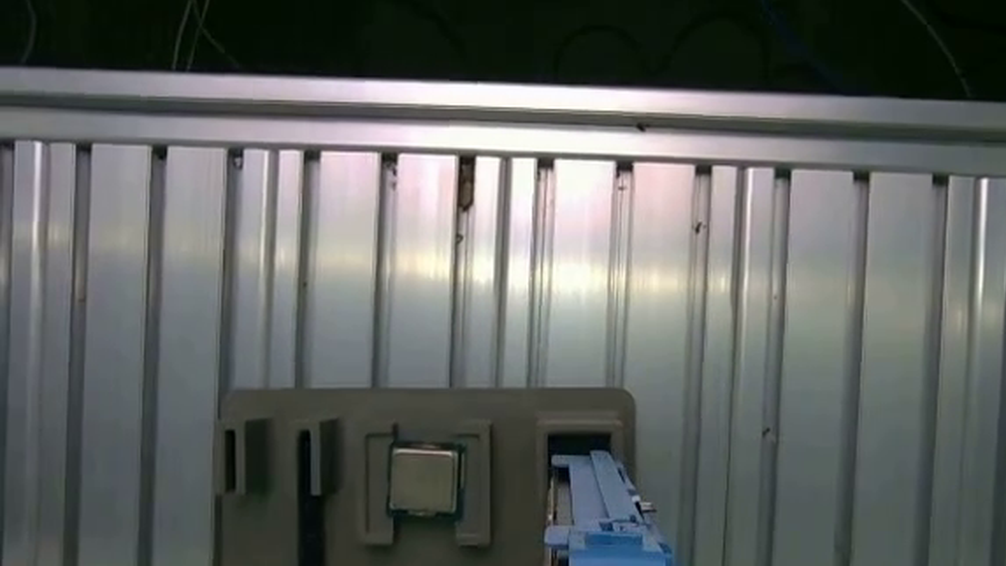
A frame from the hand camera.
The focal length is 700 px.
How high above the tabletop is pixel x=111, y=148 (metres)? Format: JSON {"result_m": 0.000}
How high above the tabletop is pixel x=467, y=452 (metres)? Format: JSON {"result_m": 0.015}
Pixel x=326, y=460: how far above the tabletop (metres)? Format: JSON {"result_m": 0.021}
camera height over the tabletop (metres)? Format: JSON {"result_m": 0.352}
